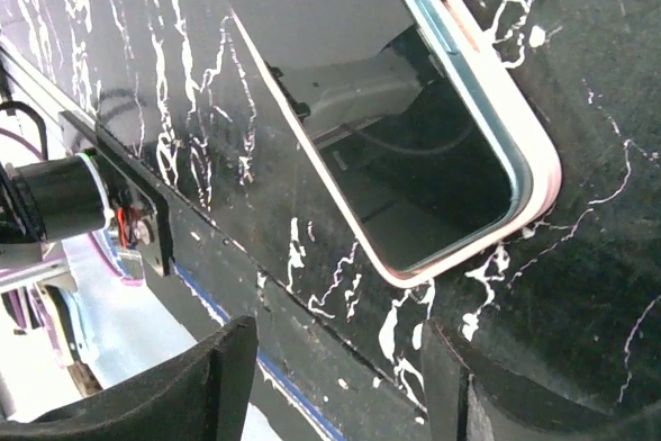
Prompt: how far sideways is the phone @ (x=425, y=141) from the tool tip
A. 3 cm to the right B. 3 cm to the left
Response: A. 3 cm to the right

